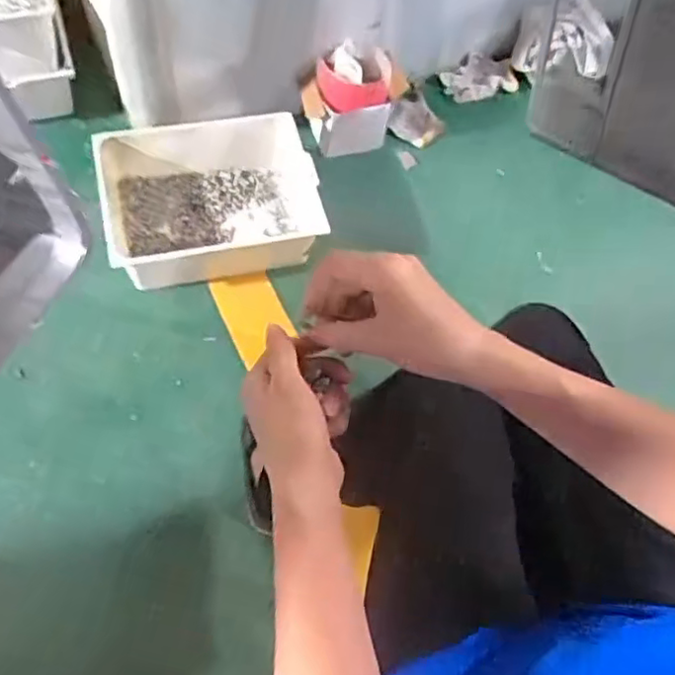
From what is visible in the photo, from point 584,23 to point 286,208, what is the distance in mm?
766

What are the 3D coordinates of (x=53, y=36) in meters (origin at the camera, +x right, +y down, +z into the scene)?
(-0.484, -0.514, 1.111)

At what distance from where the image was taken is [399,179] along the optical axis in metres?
1.354

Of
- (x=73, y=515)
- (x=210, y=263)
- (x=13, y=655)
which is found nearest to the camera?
(x=13, y=655)

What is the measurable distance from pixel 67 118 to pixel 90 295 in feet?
1.328

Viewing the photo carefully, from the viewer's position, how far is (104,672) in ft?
2.633

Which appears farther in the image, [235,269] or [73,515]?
[235,269]

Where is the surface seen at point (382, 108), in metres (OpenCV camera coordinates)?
(0.089, -0.452, 1.293)

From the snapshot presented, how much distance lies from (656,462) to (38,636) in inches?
29.48

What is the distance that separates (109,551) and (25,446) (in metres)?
0.215

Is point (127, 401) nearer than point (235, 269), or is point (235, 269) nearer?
point (127, 401)

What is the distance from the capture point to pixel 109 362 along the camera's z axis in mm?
1034

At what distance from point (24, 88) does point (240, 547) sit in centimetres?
89.8

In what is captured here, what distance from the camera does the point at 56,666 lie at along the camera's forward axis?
0.783 m

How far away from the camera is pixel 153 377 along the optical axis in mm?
1033

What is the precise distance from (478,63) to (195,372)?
3.014 ft

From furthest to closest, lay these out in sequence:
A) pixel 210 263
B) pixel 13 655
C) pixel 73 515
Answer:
1. pixel 210 263
2. pixel 73 515
3. pixel 13 655

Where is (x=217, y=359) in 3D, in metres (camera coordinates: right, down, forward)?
(-0.197, 0.036, 1.064)

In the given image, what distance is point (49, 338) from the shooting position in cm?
102.1

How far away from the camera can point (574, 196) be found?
57.98 inches

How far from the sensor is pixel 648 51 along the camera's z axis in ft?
1.815

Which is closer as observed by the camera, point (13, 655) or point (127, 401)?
point (13, 655)

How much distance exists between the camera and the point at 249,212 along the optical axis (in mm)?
1204
